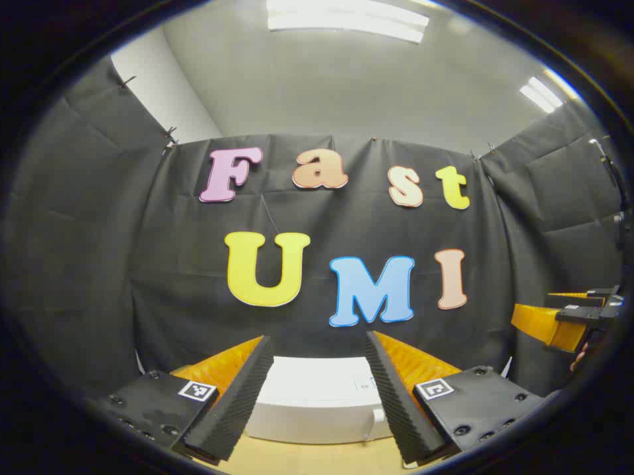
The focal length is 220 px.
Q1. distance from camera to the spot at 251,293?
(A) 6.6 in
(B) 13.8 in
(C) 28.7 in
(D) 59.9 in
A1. (C) 28.7 in

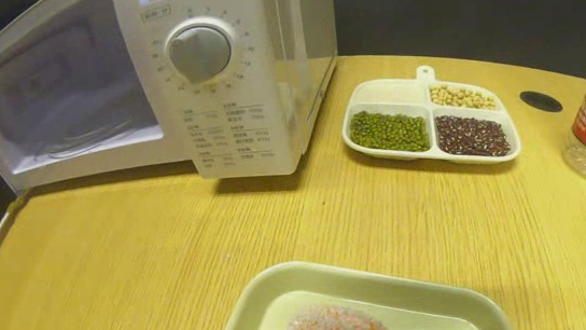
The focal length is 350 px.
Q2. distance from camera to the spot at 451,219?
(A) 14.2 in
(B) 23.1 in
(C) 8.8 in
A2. (C) 8.8 in

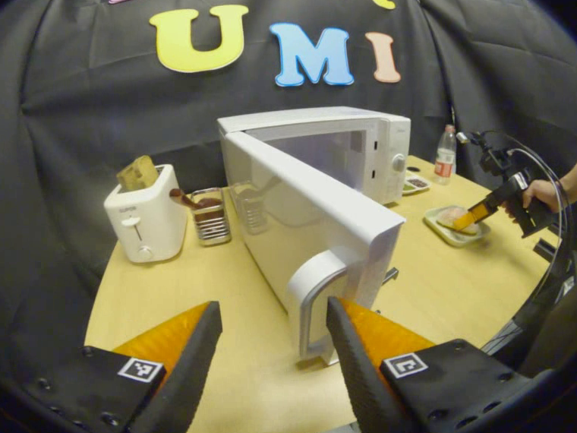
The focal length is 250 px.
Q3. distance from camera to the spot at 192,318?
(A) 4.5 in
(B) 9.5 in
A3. (A) 4.5 in

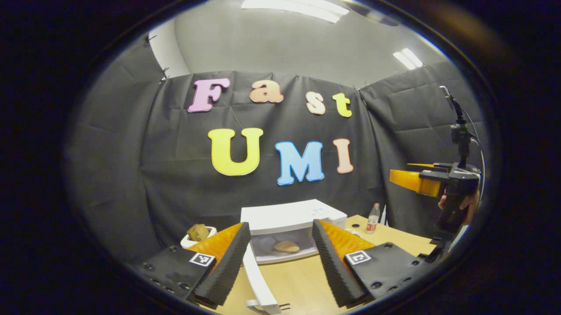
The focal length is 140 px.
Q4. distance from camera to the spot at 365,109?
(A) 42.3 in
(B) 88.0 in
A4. (A) 42.3 in

